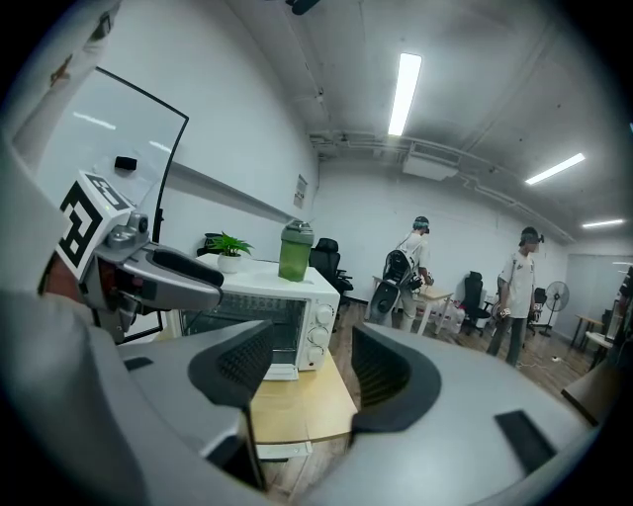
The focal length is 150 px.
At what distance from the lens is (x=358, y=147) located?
2.481 m

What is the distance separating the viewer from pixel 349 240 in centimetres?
306.3

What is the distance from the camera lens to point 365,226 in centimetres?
296.6

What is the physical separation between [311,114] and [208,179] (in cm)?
197.4

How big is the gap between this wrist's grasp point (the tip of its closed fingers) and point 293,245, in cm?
26.3

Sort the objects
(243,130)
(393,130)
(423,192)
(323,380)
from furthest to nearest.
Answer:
1. (423,192)
2. (393,130)
3. (243,130)
4. (323,380)

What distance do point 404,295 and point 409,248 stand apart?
1.821 ft

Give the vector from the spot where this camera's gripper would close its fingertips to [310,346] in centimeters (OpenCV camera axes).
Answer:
(-0.6, 20.0, 23.8)

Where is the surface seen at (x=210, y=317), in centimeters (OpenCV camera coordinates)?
(-39.4, 26.0, 46.3)

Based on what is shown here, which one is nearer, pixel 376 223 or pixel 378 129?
pixel 378 129

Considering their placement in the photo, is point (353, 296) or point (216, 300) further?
point (353, 296)

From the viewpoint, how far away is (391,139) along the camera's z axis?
2.171 m

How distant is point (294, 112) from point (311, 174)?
1241 mm

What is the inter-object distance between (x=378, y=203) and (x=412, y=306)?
7.005 feet

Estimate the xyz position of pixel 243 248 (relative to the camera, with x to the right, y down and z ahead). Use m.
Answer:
(-0.171, -0.001, 0.338)

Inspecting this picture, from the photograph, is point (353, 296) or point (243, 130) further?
point (353, 296)

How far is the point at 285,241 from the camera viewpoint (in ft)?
1.202

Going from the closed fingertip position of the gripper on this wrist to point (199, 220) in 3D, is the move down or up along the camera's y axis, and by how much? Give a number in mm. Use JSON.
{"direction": "up", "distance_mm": 301}

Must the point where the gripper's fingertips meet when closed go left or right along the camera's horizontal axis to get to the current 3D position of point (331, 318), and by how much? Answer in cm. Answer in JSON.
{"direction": "right", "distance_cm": 4.9}

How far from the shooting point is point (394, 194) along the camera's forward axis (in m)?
2.779

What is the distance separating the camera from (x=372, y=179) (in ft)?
9.511

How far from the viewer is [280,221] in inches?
94.65

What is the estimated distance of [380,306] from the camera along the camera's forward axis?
1769mm

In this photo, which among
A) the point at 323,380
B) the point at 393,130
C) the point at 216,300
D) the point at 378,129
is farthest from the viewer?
the point at 378,129

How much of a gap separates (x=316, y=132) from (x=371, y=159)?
4.484ft

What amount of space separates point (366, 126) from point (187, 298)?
309.4cm

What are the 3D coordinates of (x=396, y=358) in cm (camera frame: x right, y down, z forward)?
(3.8, 5.1, 5.5)
